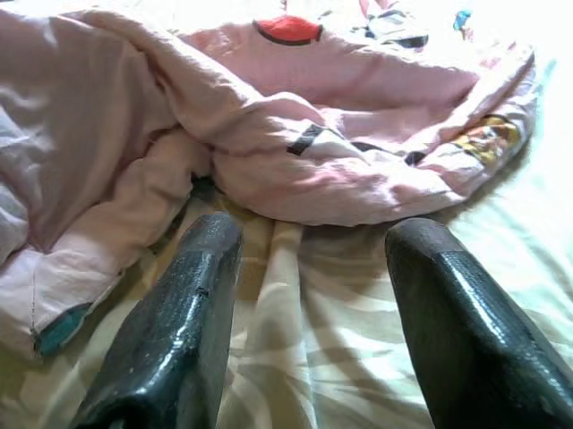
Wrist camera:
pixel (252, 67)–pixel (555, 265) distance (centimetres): 29.4
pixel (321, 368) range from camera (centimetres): 21.3
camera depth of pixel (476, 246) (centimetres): 27.2
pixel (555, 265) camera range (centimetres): 26.2
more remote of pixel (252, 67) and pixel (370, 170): pixel (252, 67)
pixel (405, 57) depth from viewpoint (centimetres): 33.5
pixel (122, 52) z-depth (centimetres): 23.4
